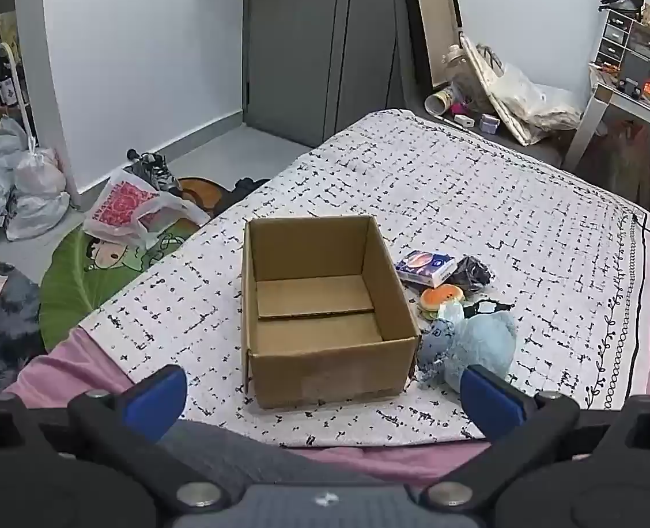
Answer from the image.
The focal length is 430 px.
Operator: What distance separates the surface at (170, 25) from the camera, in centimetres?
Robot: It's roughly 134.2 cm from the lens.
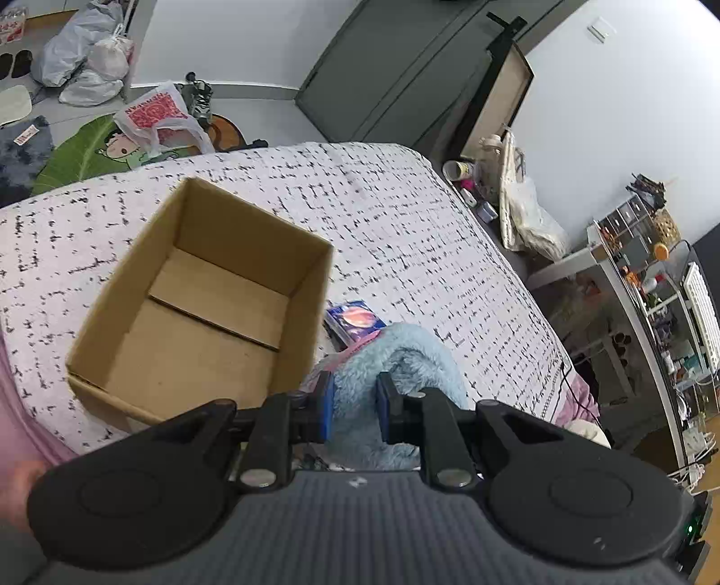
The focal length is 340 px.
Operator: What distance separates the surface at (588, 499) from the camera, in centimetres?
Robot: It's roughly 4.4 cm from the lens.
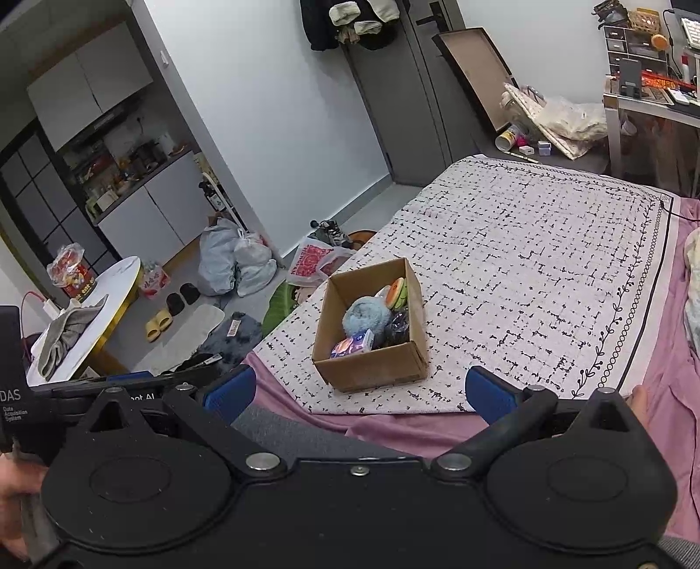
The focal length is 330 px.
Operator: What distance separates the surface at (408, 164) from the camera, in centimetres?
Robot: It's roughly 187.1 cm from the lens.
